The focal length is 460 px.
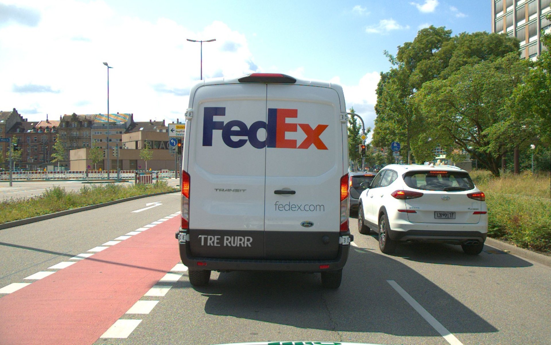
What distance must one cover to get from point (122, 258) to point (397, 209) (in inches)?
192

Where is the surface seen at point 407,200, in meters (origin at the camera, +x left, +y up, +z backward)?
(-2.26, -0.52, -8.21)

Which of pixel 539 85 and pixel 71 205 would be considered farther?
pixel 539 85

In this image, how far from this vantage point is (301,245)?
508cm

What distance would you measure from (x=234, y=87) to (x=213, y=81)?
0.86 ft

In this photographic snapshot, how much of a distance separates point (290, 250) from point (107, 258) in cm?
410

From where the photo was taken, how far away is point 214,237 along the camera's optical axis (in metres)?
4.90

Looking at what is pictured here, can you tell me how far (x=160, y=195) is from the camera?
2455 centimetres

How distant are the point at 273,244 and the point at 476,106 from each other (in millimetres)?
29510

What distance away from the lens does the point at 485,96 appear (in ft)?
109

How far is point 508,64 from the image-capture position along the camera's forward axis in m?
30.5

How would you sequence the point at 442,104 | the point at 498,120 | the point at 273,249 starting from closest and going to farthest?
the point at 273,249, the point at 498,120, the point at 442,104

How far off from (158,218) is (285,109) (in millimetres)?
9644

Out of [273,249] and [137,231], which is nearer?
[273,249]

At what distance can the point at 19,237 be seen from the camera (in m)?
10.0

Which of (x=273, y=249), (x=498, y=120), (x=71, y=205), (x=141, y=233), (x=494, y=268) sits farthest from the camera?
(x=498, y=120)

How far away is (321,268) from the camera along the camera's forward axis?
16.3 ft

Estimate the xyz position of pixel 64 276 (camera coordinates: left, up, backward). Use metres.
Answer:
(3.02, -1.43, -6.51)

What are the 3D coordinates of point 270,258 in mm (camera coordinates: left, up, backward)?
(108, -933, -5100)

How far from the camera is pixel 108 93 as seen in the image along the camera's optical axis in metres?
52.3

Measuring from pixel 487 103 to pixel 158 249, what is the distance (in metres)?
26.0

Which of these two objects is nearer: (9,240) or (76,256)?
(76,256)

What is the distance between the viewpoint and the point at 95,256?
804cm
